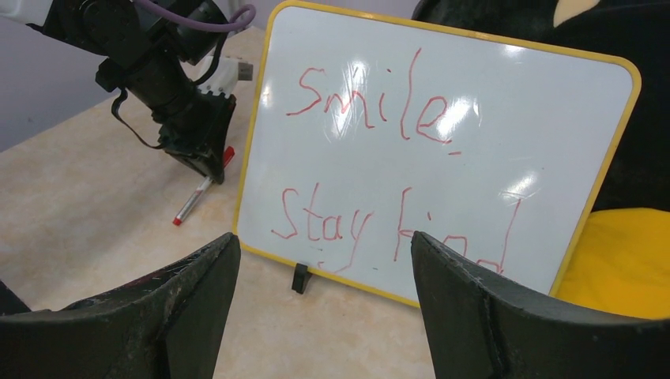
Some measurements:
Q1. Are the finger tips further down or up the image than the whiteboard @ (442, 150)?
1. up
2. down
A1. 2

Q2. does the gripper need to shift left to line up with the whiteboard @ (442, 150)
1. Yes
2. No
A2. 2

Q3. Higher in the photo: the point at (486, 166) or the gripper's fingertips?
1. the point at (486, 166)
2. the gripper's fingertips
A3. 1

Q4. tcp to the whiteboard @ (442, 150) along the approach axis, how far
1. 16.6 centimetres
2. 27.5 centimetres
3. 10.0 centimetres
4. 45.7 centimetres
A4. 1

